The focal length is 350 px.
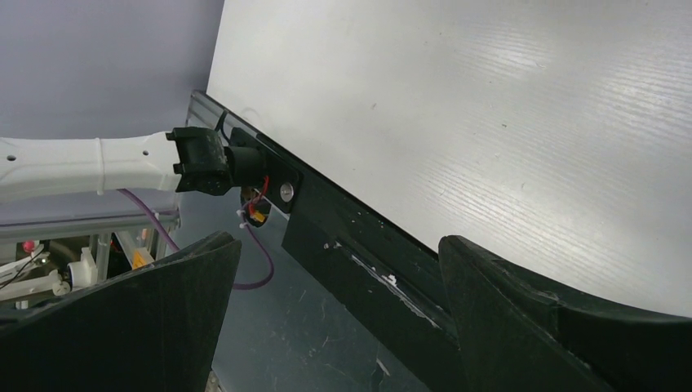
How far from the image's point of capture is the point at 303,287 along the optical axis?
20.54 inches

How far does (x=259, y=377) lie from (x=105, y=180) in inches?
16.50

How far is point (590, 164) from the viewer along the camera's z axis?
27.8 cm

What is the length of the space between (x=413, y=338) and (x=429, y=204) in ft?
0.501

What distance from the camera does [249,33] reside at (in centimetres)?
59.4

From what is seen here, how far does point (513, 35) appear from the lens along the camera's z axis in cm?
31.3

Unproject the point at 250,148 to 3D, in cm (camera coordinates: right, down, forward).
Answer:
(-14.4, -7.2, 54.6)

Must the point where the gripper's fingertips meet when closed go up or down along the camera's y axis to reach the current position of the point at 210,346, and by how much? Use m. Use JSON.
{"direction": "down", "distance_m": 0.035}

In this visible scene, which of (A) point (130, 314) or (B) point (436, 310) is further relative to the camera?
(B) point (436, 310)

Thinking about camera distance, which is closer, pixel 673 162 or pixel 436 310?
pixel 673 162

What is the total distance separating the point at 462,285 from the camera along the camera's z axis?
0.122 meters

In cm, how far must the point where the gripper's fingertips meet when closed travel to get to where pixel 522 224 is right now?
23.2

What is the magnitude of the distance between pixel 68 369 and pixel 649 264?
0.337 m

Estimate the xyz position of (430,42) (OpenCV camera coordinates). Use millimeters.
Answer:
(92, -159, 368)

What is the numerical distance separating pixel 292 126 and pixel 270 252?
207mm

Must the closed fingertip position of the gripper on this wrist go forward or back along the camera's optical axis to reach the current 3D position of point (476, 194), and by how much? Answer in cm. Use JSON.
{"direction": "forward", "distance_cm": 19.3}

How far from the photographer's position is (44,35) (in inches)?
21.59

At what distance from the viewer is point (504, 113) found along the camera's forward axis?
320 mm

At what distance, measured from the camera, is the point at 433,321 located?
1.234 feet

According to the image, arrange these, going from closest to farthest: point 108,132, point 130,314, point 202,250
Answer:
point 130,314 → point 202,250 → point 108,132

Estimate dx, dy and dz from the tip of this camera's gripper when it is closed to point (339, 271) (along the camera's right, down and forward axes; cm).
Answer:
(-0.2, 8.4, 31.8)

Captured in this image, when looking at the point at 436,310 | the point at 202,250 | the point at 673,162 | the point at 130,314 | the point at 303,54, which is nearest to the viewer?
the point at 130,314

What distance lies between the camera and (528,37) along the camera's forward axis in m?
0.304

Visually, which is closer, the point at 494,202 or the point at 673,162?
the point at 673,162

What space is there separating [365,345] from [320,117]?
0.306 metres

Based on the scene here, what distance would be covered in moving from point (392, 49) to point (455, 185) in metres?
0.173

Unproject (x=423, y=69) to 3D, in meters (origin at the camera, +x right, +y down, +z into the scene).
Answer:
(0.085, -0.133, 0.375)
